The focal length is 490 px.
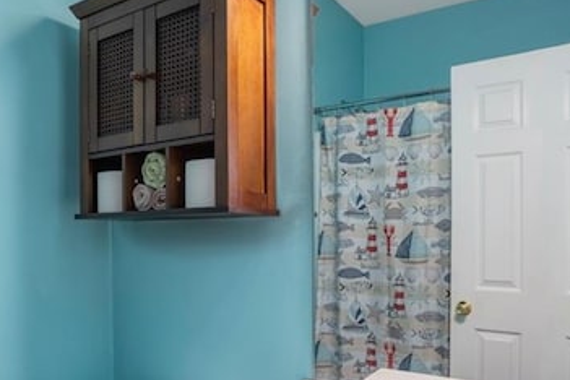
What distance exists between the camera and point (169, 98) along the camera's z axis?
1.16m

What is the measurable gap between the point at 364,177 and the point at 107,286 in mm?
875

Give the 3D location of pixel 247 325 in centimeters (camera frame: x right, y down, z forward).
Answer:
(-10, 35, 126)

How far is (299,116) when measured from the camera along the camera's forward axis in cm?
123

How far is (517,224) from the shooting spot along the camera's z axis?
1000mm

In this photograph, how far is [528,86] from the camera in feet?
3.35

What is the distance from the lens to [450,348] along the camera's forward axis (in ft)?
3.41

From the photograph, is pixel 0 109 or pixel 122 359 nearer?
pixel 0 109

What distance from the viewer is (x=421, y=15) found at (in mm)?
1114

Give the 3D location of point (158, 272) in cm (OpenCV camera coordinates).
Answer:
(-38, 24, 141)

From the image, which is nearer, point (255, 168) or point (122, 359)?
point (255, 168)

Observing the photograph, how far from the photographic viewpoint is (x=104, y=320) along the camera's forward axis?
1472 millimetres

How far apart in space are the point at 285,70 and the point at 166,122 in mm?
322

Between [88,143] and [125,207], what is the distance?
207mm

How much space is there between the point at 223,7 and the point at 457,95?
517 mm

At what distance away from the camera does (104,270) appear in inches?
58.4

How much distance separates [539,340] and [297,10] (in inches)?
34.9

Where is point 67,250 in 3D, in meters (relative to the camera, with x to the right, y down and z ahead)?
(-0.64, 0.18, 1.37)

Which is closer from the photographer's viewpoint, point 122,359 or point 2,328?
point 2,328

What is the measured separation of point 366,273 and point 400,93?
0.40 metres

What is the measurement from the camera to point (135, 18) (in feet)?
3.99
